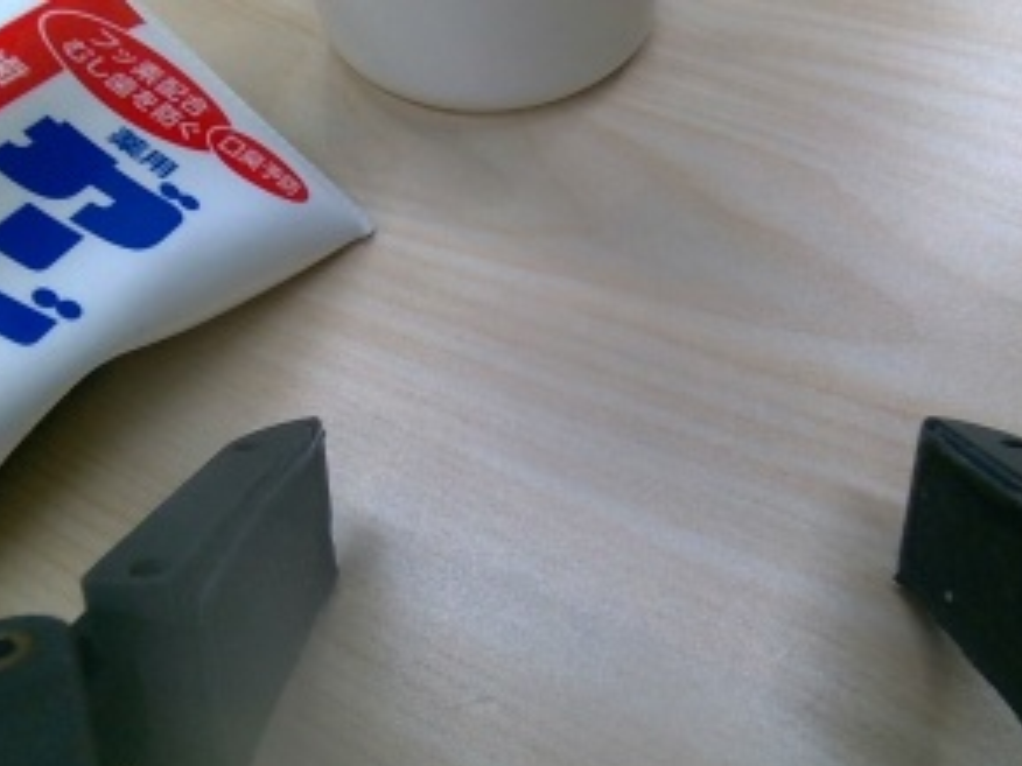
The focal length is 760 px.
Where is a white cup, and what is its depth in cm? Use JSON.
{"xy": [460, 54], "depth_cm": 13.3}
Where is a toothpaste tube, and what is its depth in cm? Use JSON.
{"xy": [71, 201], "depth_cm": 9.7}
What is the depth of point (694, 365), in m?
0.12
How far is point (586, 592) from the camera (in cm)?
10.4
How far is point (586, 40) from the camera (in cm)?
13.7
